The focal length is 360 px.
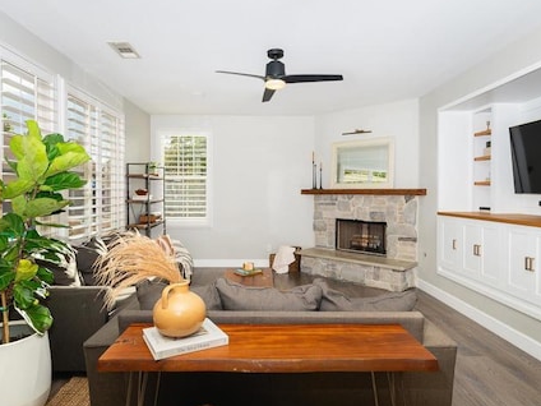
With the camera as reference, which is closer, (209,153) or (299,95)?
(299,95)

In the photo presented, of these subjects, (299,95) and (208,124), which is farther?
(208,124)

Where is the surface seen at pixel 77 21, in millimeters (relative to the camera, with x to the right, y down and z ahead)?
(-1473, -1384, 2635)

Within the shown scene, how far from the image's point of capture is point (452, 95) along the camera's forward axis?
410 centimetres

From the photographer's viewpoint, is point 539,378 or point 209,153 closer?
point 539,378

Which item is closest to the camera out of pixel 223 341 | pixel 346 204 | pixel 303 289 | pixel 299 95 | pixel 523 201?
pixel 223 341

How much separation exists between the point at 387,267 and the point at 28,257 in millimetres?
3977

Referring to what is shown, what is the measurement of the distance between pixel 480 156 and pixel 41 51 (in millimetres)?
4702

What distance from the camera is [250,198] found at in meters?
6.11

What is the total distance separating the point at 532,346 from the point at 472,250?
3.49 ft

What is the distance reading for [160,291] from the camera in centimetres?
189

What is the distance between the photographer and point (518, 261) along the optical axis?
321 centimetres

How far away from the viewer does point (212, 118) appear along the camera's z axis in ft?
19.7

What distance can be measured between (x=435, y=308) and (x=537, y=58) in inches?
105

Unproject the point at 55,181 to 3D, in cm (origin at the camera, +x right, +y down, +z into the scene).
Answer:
(-125, -12, 203)

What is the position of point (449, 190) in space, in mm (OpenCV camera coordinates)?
(2177, -153, 4401)

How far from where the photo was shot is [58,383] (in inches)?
97.1

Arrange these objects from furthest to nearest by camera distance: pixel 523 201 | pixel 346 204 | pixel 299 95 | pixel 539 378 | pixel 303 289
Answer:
pixel 346 204 → pixel 299 95 → pixel 523 201 → pixel 539 378 → pixel 303 289

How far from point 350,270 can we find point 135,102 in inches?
155

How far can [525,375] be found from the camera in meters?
2.69

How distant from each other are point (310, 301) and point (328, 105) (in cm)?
408

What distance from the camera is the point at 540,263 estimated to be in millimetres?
2976

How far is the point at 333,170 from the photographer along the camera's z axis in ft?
19.1
